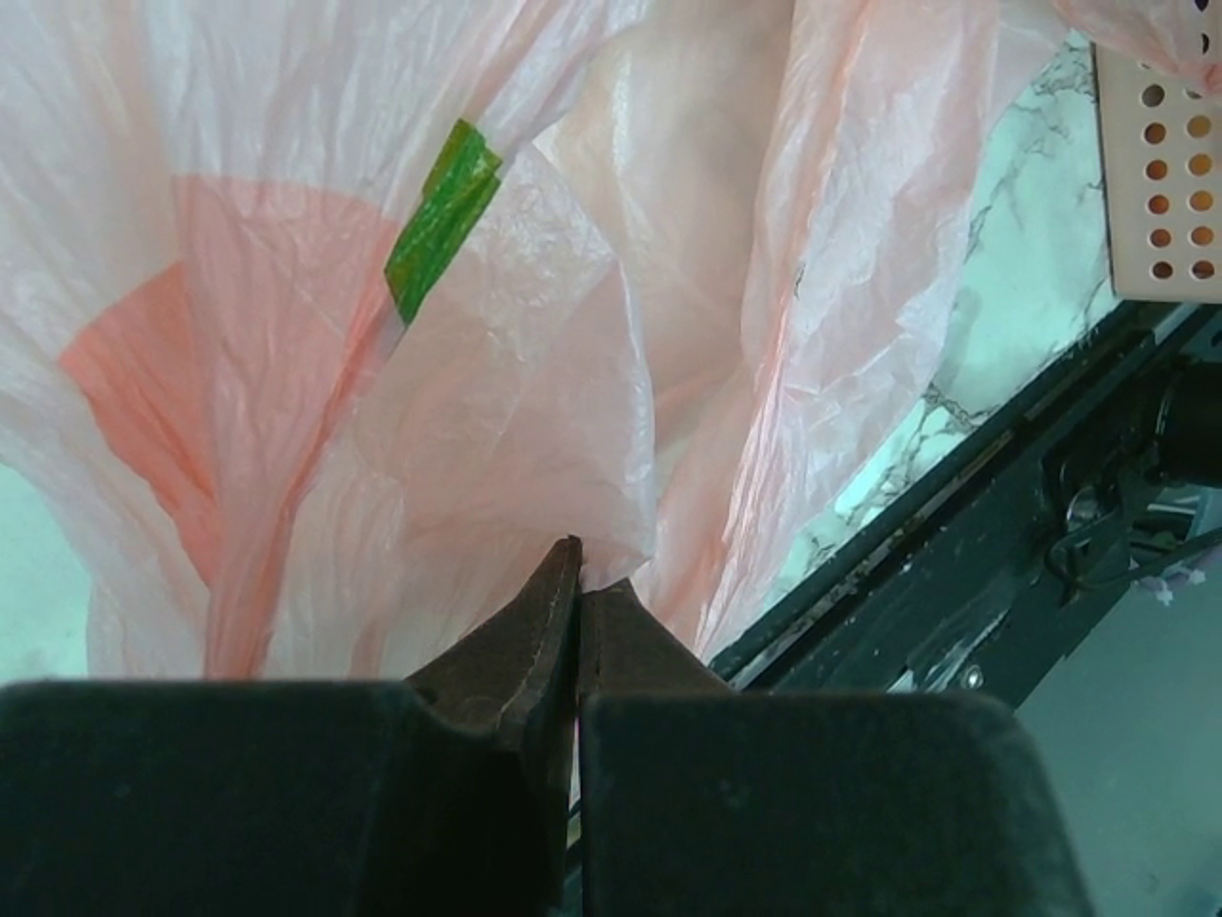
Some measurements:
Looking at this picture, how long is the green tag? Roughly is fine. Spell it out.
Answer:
five centimetres
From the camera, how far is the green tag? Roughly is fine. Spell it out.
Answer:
eighteen centimetres
